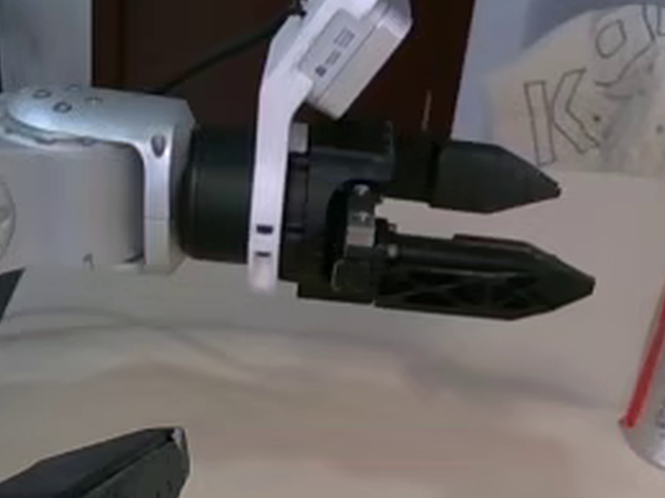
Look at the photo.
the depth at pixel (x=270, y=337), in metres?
Roughly 0.450 m from the viewpoint.
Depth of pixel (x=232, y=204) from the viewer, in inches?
Roughly 13.5 in.
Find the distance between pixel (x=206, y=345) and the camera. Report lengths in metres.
Estimated at 0.439 m.
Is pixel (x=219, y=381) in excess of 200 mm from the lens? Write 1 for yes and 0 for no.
1
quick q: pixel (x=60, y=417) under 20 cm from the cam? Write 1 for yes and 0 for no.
0
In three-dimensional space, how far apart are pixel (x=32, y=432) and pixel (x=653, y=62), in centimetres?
Just about 116.5 cm.
